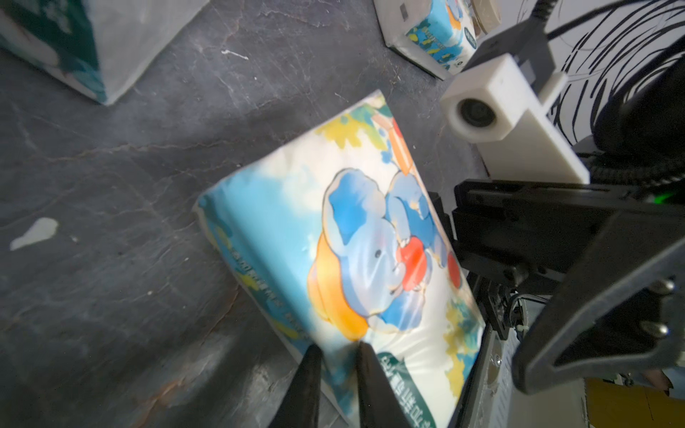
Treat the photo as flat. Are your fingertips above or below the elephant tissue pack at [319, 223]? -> Below.
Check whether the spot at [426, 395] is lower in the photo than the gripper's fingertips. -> Yes.
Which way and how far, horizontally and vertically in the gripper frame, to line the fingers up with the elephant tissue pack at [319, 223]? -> 0.7 cm left, 4.9 cm up.
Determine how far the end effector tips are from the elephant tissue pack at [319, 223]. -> About 5.0 cm.
